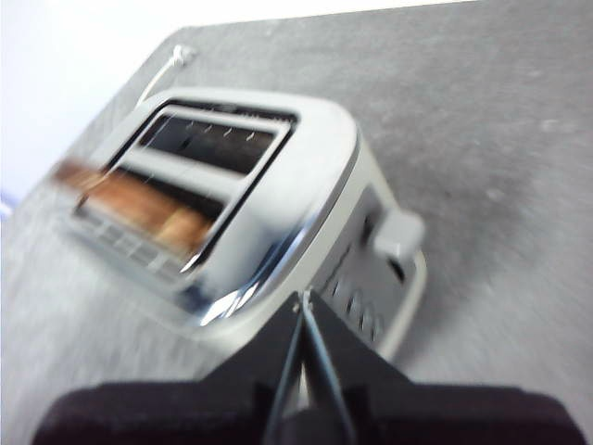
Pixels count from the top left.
1. Tell me the distance from the viewpoint to the button at [356, 301].
(A) 419 millimeters (B) 255 millimeters
(B)
2. Is the spot at [76, 152] set back farther from the camera than the spot at [18, 247]?
(A) Yes (B) No
(A)
3. What's the depth of the spot at [29, 199] in this frame?
(A) 533 millimeters (B) 815 millimeters
(B)
4. Measure the spot at [359, 102] to the button at [356, 301], straight line.
(A) 97 millimeters (B) 52 millimeters (C) 181 millimeters (D) 338 millimeters
(D)
